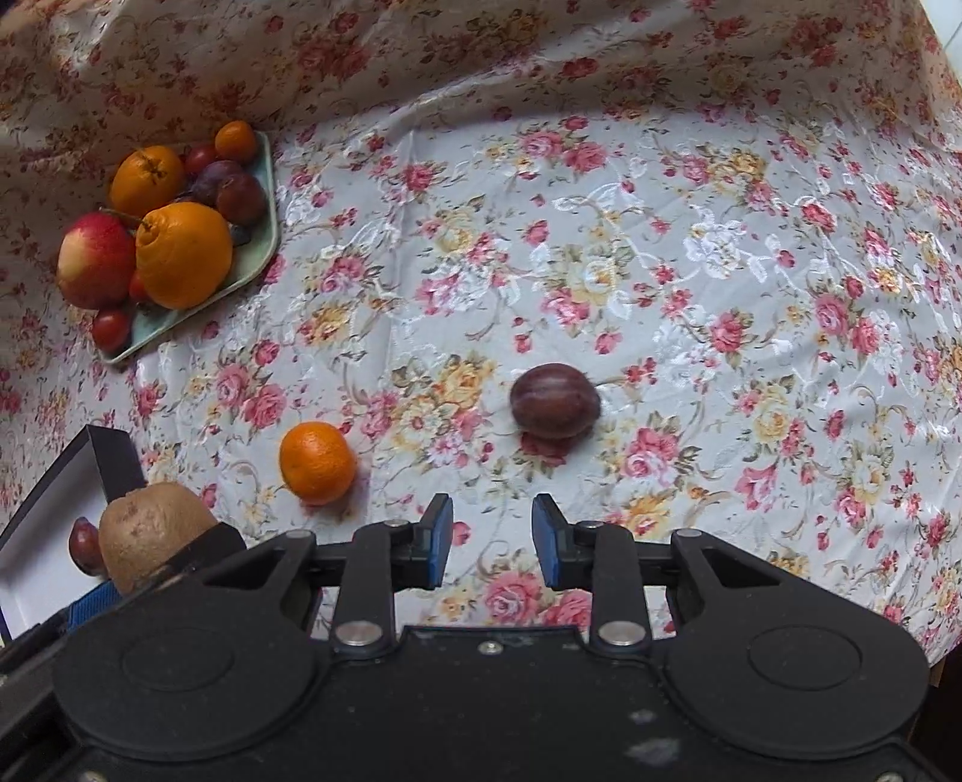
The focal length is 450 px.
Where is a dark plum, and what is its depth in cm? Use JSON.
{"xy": [555, 400], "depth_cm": 19.2}
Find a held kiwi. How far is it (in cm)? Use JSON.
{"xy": [154, 533], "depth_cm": 13.4}
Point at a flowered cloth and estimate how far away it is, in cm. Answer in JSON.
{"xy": [722, 270], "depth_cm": 22.5}
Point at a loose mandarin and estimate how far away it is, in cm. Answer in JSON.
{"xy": [317, 462], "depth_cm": 19.0}
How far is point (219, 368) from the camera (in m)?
0.240
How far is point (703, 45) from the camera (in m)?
0.212
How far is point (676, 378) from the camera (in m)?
0.215
